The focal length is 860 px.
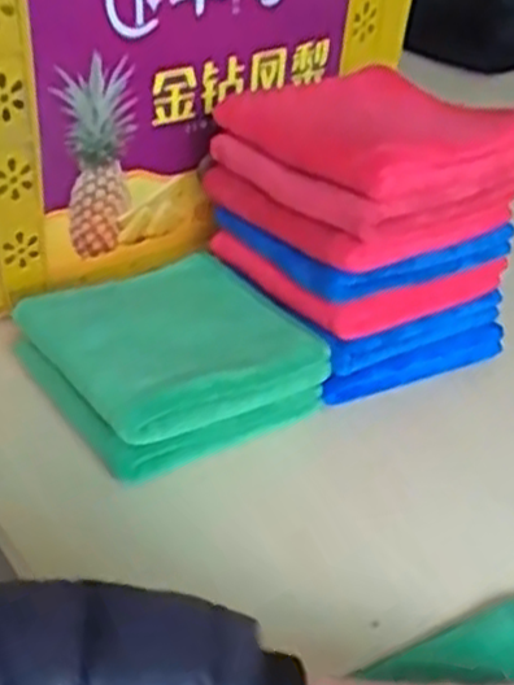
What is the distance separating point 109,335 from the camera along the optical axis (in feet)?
2.045

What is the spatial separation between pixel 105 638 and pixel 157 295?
15.45 inches

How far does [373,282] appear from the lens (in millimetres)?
651

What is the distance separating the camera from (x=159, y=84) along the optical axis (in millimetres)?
750

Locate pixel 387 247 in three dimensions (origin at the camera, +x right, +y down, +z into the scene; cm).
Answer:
(8.9, -6.2, 64.0)

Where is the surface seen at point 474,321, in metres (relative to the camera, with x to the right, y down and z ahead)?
(0.169, -0.012, 0.711)

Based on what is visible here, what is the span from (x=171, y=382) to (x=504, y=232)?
0.974 ft

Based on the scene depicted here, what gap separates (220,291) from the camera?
0.682 m

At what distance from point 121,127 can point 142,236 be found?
10.4 cm

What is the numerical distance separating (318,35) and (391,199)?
0.995 ft

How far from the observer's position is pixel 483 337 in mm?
724

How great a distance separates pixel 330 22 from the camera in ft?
2.785

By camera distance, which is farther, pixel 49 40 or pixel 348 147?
pixel 49 40

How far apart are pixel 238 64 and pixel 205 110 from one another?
0.046 m

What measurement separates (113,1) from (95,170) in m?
0.121

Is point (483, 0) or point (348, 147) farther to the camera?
point (483, 0)

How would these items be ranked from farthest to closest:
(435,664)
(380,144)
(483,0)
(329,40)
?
(483,0) → (329,40) → (380,144) → (435,664)

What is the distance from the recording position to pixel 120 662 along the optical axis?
30.3 centimetres

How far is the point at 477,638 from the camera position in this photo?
470mm

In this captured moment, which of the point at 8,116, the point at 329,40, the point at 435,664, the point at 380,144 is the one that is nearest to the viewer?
the point at 435,664

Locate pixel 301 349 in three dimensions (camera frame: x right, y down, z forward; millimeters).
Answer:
(30, 8, 625)

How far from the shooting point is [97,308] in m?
0.651

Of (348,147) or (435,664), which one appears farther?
(348,147)
